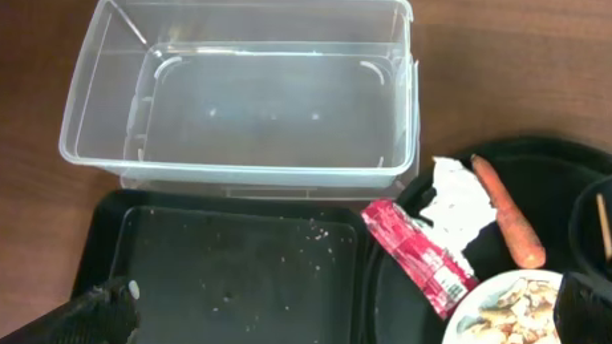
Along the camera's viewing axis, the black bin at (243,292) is 45.2 cm out.
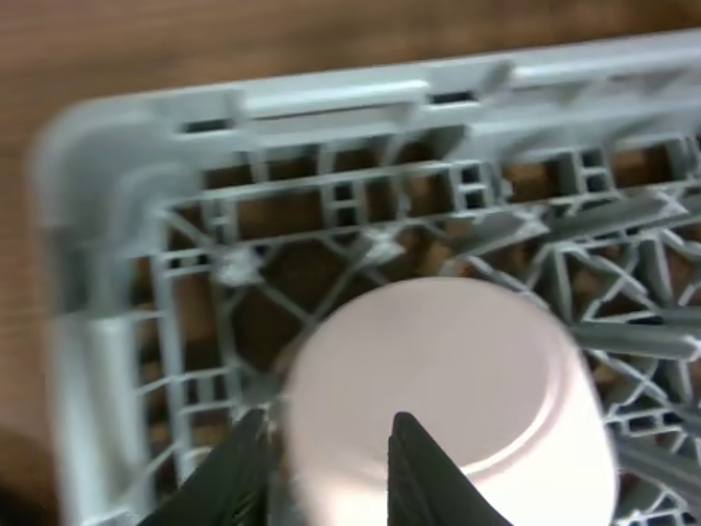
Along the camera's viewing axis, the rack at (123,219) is 19.4 cm out.
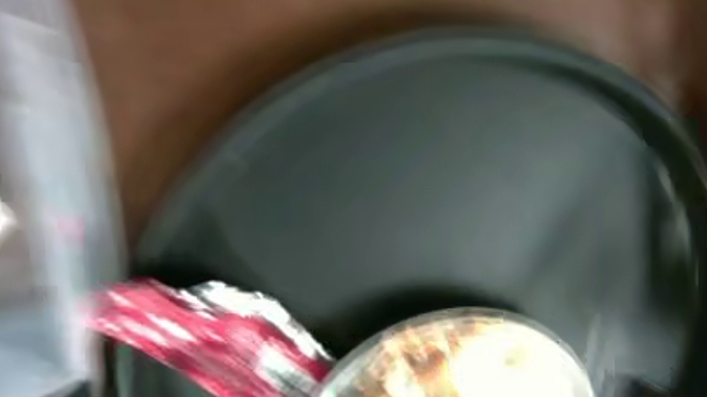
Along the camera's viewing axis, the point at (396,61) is 27.0 cm out.
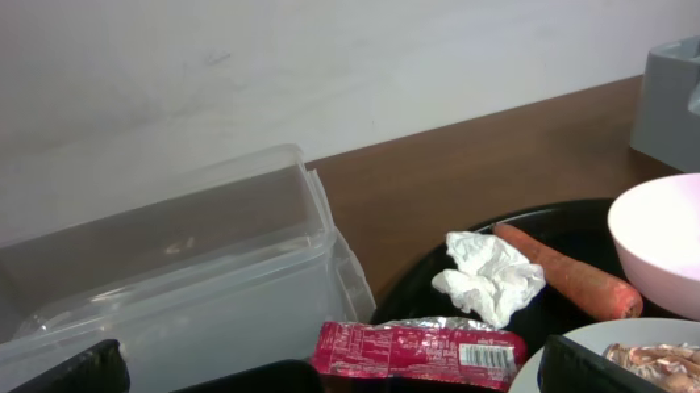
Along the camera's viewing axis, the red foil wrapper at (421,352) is 26.5 cm out.
